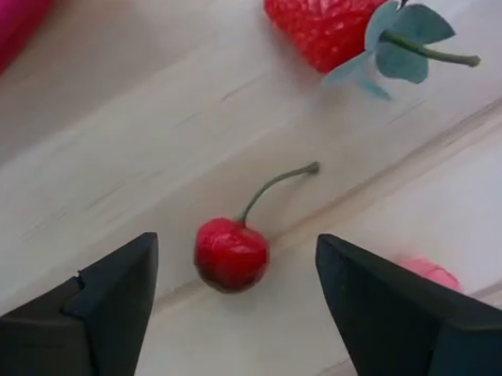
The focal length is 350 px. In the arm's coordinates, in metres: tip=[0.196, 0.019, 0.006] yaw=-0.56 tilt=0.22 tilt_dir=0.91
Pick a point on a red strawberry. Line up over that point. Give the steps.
Red strawberry: pixel (323, 18)
Where the gripper would land: (238, 249)
Error right in the picture ≈ 0.019 m
Error up in the picture ≈ 0.065 m
Picture right, in the arm's axes = (cos(yaw), sin(yaw)) = (cos(-0.56), sin(-0.56)) = (0.847, -0.531)
Picture up, in the arm's axes = (-sin(yaw), cos(yaw)) = (0.531, 0.847)
Move = error right · picture right + error up · picture up = 0.019 · (0.847, -0.531) + 0.065 · (0.531, 0.847) = (0.051, 0.045) m
Goal = tip + move = (0.196, 0.019) + (0.051, 0.045) = (0.247, 0.064) m
Length of the move = √(0.051² + 0.045²) = 0.068 m
Lined up to begin with (within 0.02 m)? 0.068 ≥ 0.02, so no
